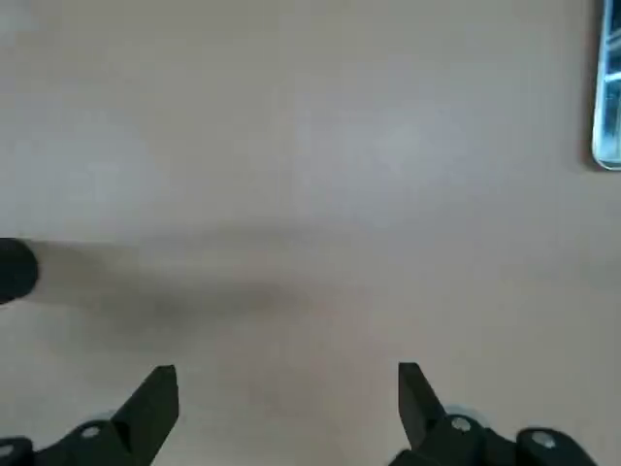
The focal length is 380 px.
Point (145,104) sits 0.521 m from the camera.
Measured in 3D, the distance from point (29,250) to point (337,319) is 0.464 m.
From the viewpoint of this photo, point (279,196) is 0.529 m away.
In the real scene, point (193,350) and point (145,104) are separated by 0.363 m, point to point.
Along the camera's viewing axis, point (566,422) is 0.550 m out.
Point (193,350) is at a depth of 0.562 m.
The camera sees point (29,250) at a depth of 0.549 m.
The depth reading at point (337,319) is 0.547 m.
